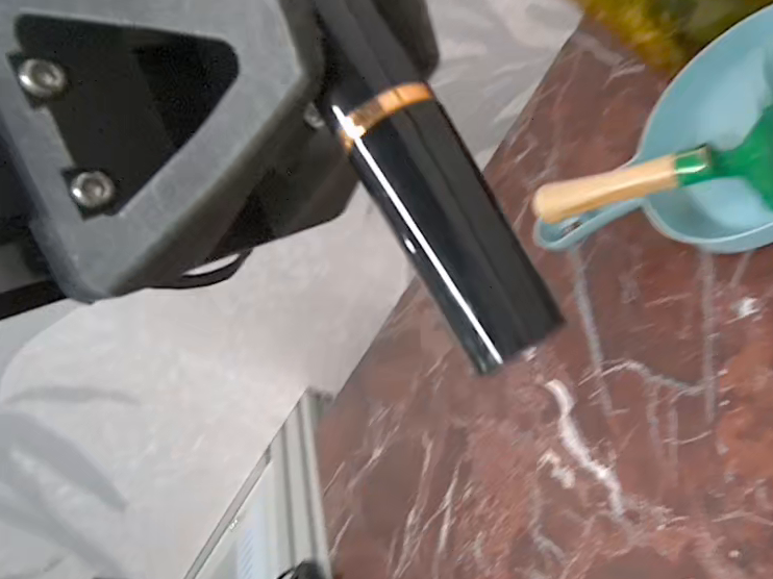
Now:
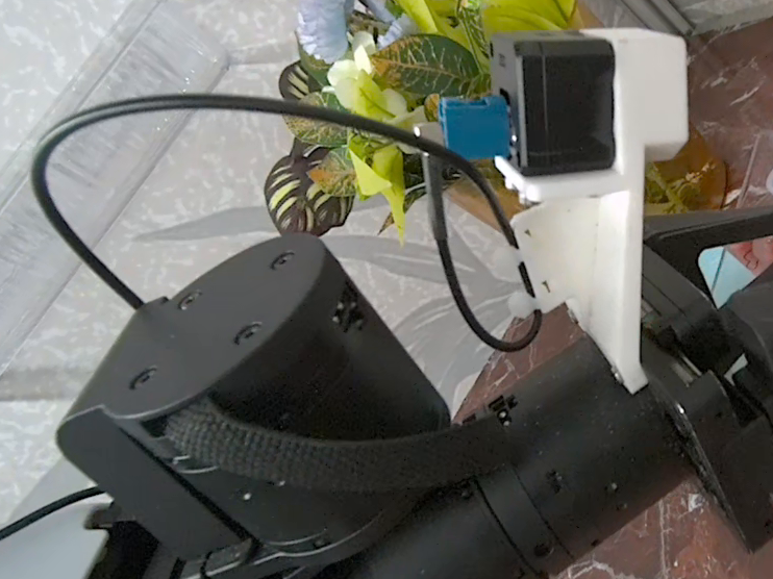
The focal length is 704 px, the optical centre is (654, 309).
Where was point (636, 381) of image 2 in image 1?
moved
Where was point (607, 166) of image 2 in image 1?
moved
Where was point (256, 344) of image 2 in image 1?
moved
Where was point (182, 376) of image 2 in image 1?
moved
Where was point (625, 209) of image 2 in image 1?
moved
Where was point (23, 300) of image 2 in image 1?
out of view
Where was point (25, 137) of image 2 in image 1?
out of view
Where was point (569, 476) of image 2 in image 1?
moved
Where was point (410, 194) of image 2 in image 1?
out of view
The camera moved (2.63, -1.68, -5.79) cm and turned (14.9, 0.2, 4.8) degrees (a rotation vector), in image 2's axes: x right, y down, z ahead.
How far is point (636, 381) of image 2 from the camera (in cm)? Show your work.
In image 1: it moved, so can't triangulate
Depth: about 20.2 cm
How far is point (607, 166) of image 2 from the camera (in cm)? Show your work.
In image 1: it moved, so can't triangulate
Depth: about 17.8 cm
